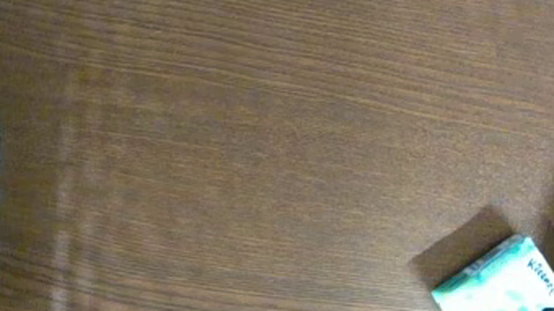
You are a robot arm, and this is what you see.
From where the picture was taken, the point at (145, 261) is about 14.6 in away.
The point at (232, 64) sits 14.7 in from the camera.
The point at (305, 101) has a depth from the camera of 14.8 in.
The picture puts the point at (140, 207) at a depth of 14.6 in.
